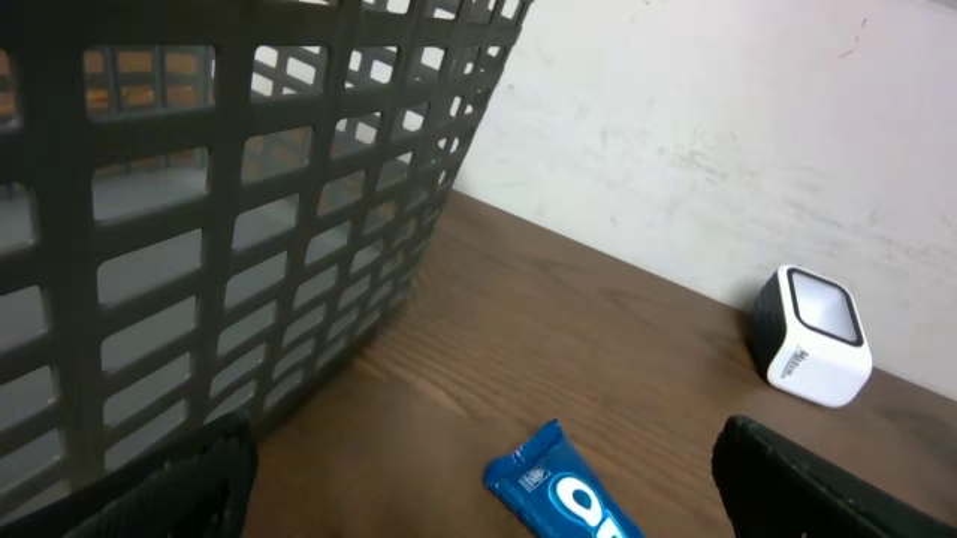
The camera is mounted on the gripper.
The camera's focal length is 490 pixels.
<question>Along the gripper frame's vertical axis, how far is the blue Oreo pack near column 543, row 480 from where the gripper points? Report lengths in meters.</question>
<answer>The gripper should go 0.154 meters down.</answer>
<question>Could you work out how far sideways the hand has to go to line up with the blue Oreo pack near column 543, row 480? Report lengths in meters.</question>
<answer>From here, 0.035 meters to the right.</answer>
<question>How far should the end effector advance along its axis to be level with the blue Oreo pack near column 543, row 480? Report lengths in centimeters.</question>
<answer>Estimated 12.2 centimeters.</answer>
